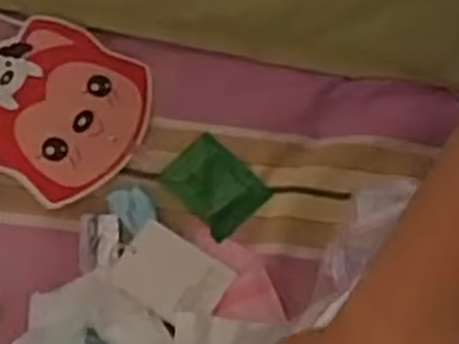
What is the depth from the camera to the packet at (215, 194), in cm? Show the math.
Opposite edges: (181, 151), (248, 220)
Physical span across the line of sight: about 8.6 cm
Span in the image = sqrt((248 - 181)^2 + (220 - 151)^2) = 96 px
Focal length: about 860 px
Distance from the camera = focal length * physical span / span in the image = 860 * 8.6 / 96 = 77.0 cm
